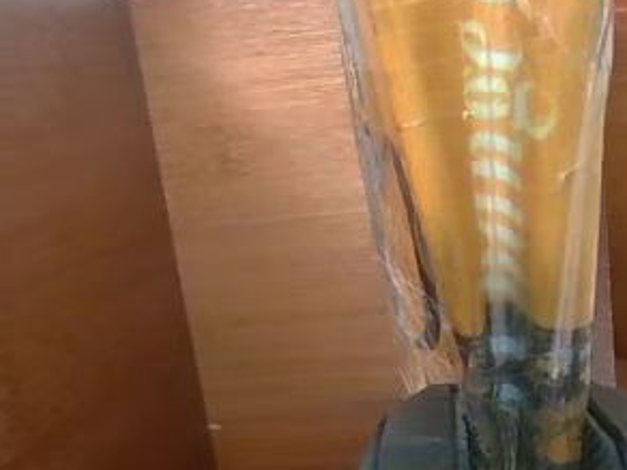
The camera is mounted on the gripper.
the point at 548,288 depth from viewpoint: 7.5 cm
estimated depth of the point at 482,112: 7.3 cm
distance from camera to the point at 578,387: 7.9 cm
